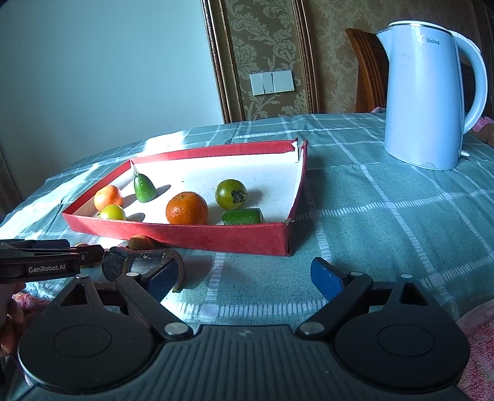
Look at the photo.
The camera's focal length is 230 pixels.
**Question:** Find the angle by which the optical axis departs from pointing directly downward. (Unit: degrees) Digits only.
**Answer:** 59

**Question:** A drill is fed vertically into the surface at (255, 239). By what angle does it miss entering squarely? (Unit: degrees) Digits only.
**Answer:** 85

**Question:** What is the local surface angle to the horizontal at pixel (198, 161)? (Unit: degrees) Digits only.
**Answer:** 68

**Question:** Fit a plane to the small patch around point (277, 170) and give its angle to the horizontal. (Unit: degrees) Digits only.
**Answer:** 3

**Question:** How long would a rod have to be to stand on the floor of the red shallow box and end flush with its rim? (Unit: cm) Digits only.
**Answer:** 3.2

